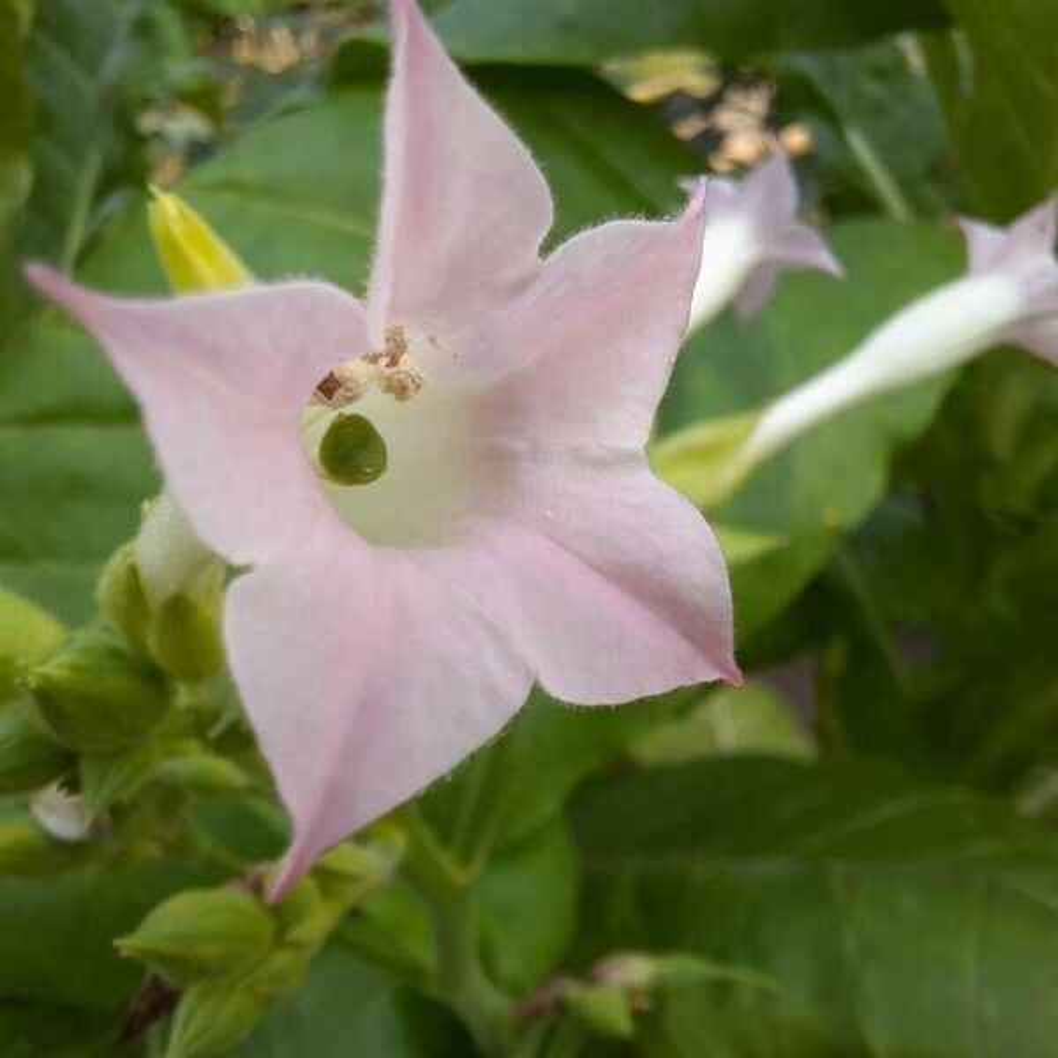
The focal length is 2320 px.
closer one (the pink petal at pixel (367, 676), the green stem at pixel (457, 940)) ... pink petal
closest between the white flower tube at pixel (753, 240) and the green flower bud at pixel (201, 935) ... green flower bud
dist the white flower tube at pixel (753, 240) to the green flower bud at pixel (201, 935) (cm) ... 8
